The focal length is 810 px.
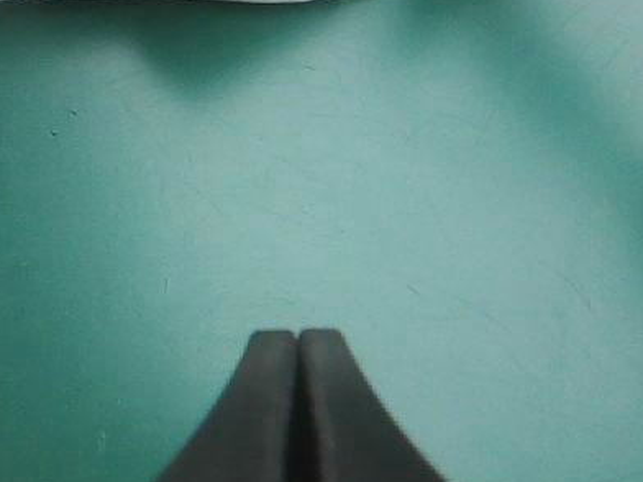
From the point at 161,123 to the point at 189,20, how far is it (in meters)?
0.056

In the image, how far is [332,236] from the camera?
369 mm

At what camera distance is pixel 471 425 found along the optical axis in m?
0.359

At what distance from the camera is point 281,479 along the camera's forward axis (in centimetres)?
8.2

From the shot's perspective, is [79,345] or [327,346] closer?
[327,346]

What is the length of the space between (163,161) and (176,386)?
0.100 meters

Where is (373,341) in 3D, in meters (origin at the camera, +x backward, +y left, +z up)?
(-0.360, -0.022, -0.044)

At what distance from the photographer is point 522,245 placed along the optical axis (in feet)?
1.255

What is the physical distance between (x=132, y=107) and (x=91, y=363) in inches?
4.59

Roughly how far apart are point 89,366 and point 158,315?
3.4cm

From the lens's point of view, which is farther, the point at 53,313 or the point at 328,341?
the point at 53,313

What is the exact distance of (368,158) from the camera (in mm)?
381

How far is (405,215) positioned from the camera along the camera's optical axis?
0.377 m

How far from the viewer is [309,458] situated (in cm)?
9.5

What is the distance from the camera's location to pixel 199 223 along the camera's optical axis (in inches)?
14.23

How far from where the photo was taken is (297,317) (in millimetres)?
358

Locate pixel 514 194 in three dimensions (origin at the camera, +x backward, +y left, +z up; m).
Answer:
(-0.388, -0.091, 0.022)

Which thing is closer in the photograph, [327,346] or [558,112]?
[327,346]

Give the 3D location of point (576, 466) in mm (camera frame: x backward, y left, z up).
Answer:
(-362, -108, -96)

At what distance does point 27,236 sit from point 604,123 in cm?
27.9

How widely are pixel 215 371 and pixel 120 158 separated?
0.105 meters
